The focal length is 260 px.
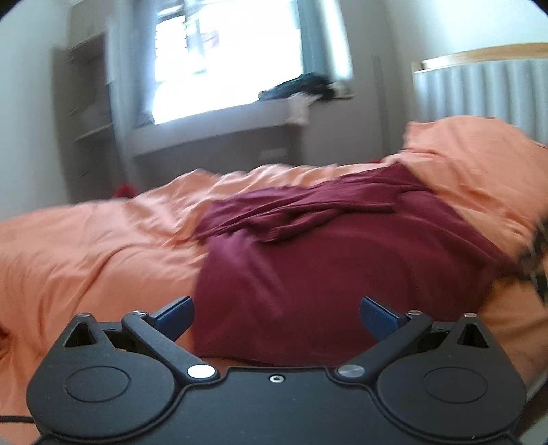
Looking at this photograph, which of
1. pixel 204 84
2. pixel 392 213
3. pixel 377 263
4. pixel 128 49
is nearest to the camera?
pixel 377 263

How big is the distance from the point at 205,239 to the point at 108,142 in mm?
2372

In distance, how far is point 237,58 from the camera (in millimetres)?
2203

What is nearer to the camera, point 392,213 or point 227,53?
point 392,213

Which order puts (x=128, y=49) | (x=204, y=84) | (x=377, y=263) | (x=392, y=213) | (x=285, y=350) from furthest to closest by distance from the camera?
(x=204, y=84)
(x=128, y=49)
(x=392, y=213)
(x=377, y=263)
(x=285, y=350)

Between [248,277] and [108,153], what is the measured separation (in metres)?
2.61

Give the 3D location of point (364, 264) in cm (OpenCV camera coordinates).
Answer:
(8.5, 2.7, 24.4)

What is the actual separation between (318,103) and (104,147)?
6.645 feet

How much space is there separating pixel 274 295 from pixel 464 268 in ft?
0.79

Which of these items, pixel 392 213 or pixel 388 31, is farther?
pixel 388 31

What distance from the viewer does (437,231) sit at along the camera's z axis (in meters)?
0.28

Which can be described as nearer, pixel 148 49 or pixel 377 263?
pixel 377 263

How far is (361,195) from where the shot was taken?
1.086ft

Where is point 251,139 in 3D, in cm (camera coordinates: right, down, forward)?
(-25.7, -92.3, 226.8)

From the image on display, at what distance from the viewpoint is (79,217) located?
2.061 ft

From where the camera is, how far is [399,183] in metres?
0.41

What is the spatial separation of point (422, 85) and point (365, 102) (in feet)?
1.89

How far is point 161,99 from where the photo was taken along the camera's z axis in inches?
82.74

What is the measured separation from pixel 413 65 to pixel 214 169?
2018mm

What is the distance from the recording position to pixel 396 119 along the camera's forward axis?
186.9 cm

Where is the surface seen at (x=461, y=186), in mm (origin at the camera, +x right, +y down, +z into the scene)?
(438, -125, 493)

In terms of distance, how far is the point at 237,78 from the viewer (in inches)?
88.89

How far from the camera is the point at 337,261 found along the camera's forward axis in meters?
0.25
